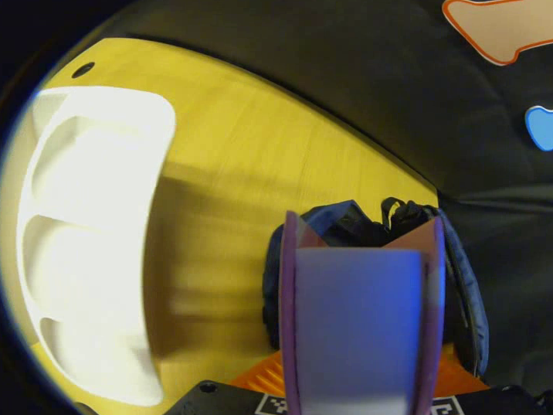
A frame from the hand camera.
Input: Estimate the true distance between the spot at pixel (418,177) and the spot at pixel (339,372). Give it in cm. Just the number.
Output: 62.2
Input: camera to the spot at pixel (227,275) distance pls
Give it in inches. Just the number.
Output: 12.7
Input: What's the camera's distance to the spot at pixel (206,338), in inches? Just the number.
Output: 11.2
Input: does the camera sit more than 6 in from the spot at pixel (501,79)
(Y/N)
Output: Y
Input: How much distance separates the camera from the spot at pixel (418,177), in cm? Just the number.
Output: 55.0
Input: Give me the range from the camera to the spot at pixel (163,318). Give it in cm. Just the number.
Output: 27.1
